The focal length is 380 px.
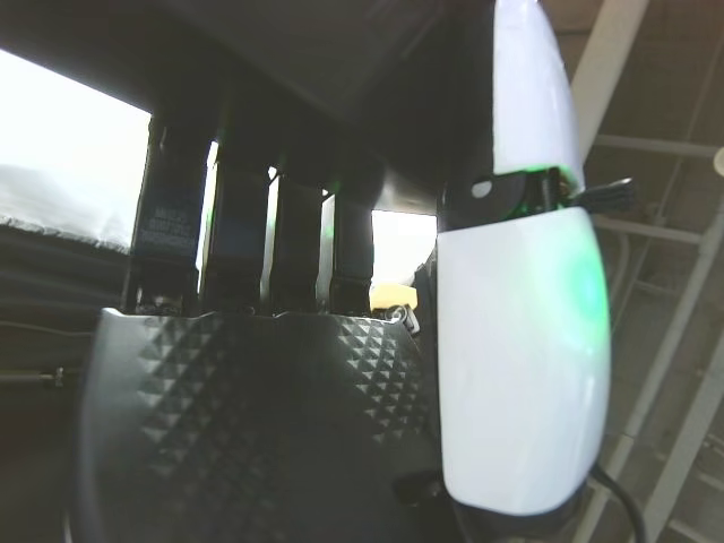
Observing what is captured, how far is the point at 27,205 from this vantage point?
0.31 m

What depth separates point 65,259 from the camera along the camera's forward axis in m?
0.34

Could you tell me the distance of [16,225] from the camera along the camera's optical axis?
30.6 centimetres

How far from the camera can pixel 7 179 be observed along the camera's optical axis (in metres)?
0.29

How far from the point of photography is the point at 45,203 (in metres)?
0.31

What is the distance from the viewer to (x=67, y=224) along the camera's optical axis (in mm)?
330

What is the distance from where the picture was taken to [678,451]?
177.5 cm

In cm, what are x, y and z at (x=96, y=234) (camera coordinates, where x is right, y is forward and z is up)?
(-26.0, 34.8, 6.0)

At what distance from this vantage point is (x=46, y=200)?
0.31m

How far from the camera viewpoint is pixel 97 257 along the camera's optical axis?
35.7 cm
